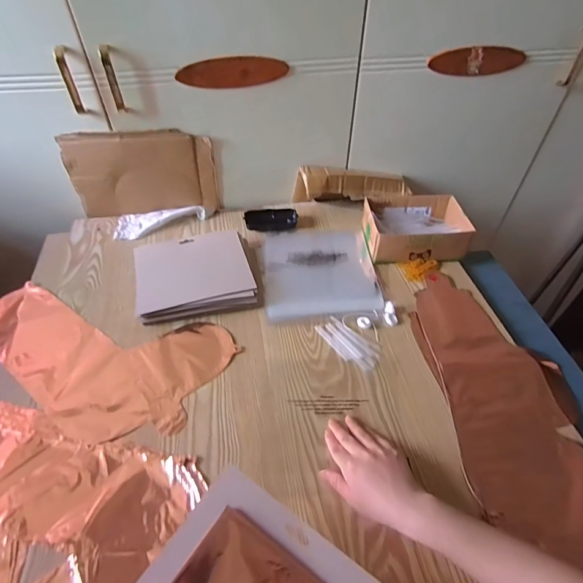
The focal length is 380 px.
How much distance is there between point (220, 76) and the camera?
669 millimetres

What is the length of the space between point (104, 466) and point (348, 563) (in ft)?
1.045

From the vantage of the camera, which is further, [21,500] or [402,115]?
[402,115]

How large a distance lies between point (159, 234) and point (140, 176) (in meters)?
0.122

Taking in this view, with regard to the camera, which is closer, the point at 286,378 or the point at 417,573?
the point at 417,573

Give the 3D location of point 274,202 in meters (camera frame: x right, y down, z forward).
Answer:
(-0.039, -0.209, 0.895)

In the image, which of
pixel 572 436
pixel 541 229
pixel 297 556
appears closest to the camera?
pixel 297 556

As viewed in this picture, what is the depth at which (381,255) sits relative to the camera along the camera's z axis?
731 millimetres

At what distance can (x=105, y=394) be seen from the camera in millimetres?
555

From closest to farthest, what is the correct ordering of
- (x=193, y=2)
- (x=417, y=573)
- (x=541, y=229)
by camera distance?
(x=417, y=573), (x=193, y=2), (x=541, y=229)

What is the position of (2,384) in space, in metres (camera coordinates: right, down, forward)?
(-0.433, 0.140, 0.570)

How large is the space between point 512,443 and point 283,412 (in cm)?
31.0

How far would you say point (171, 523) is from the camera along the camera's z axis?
1.452 feet

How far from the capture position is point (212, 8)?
2.106 feet

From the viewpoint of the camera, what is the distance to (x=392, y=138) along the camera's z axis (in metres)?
0.847

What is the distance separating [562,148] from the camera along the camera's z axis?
1.064m

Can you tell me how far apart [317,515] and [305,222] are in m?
0.565

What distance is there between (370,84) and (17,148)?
2.768 ft

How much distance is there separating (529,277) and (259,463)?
1.224 m

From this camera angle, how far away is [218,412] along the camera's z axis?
0.541 meters

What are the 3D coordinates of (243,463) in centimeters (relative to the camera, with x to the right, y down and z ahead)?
(-6.2, 22.2, 49.0)

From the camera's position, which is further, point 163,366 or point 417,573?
point 163,366

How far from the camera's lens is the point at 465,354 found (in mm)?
602
